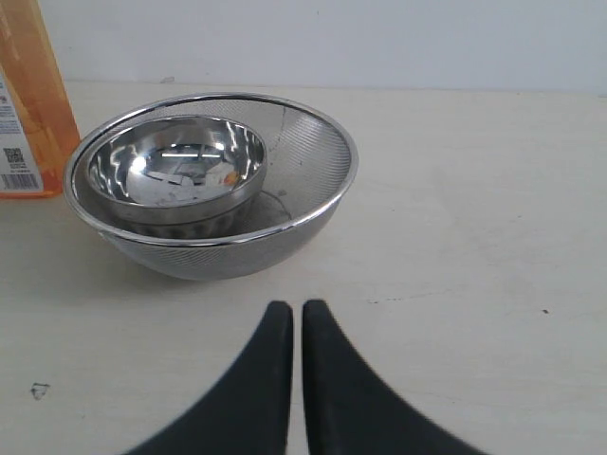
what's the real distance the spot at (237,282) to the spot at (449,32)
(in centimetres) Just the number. 45.0
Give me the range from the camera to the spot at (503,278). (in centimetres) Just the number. 36.5
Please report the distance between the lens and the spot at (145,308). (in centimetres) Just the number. 34.1
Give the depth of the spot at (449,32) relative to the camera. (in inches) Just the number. 24.1
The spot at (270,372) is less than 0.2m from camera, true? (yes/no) Yes.
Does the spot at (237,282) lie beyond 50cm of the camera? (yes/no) No.
